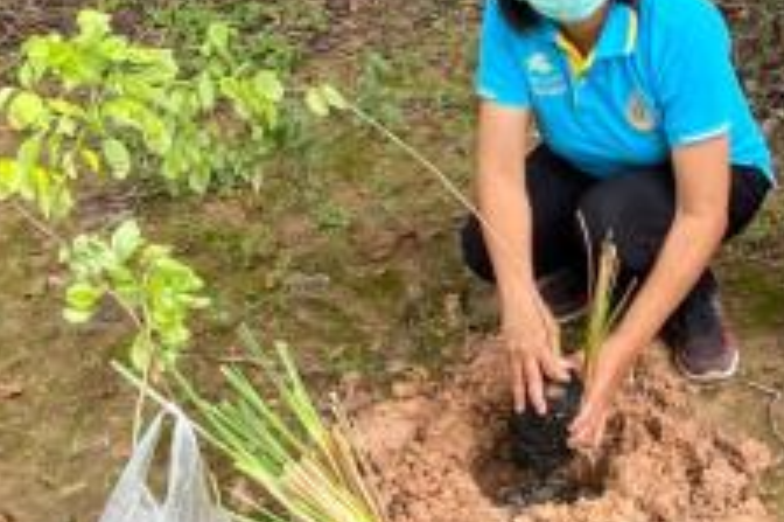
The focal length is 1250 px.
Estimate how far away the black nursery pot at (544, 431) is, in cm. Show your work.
Edges: (556, 385), (556, 470)
True span: about 15.1 cm
Apparent span = 470 - 385 = 85 px
Depth = focal length * true span / apparent span = 1250 * 15.1 / 85 = 222.1 cm
